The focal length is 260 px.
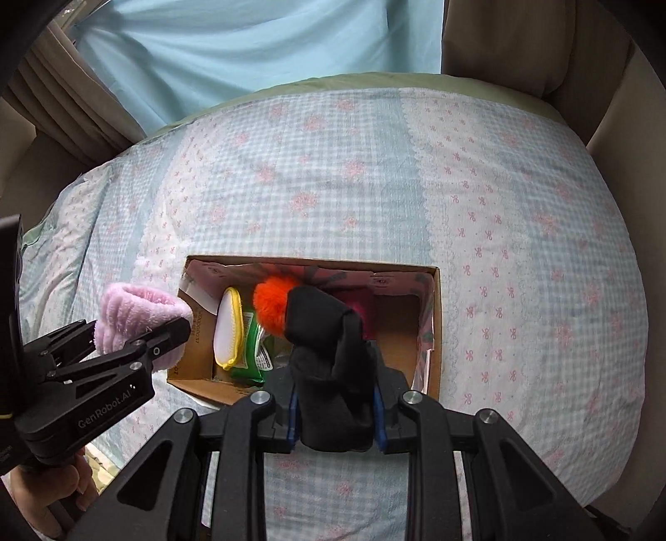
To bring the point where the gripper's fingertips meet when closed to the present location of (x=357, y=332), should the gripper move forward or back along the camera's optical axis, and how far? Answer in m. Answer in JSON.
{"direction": "back", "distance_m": 0.024}

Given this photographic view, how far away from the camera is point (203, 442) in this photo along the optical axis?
62 mm

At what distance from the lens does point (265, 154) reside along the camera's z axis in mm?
461

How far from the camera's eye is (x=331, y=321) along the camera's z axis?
109mm

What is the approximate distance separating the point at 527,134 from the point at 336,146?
0.443 m

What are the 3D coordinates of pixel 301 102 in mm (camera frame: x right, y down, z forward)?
(-77, -426, 483)

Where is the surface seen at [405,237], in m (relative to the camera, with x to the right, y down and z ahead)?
(0.106, -0.072, 0.368)

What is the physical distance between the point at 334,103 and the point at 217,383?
0.591 meters

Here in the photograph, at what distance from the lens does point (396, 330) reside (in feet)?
1.078

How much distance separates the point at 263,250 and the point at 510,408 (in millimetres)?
451

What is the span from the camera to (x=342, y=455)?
0.961ft

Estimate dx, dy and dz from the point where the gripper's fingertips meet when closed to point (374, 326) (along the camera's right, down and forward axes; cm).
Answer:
(5.1, 1.8, 20.0)

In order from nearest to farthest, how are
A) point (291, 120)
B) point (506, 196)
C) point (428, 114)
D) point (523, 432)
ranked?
point (523, 432)
point (506, 196)
point (428, 114)
point (291, 120)

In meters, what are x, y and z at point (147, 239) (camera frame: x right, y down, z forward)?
(-0.428, -0.105, 0.466)

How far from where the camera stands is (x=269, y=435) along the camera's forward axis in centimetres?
6.7

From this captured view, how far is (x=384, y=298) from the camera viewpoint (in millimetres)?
341

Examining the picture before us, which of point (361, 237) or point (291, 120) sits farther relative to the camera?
point (291, 120)

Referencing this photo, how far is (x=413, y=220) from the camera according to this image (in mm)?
373

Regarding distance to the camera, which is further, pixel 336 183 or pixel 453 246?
pixel 336 183

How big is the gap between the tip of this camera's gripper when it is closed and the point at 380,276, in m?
0.163

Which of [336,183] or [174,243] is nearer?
[336,183]

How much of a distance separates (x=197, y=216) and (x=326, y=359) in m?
0.476

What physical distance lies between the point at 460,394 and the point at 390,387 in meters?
0.275

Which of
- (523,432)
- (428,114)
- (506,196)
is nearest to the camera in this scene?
(523,432)

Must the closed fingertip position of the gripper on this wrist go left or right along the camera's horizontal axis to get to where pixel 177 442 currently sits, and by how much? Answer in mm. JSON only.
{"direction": "left", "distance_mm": 46}

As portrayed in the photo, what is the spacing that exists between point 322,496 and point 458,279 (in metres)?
0.373

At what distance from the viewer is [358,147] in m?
0.427
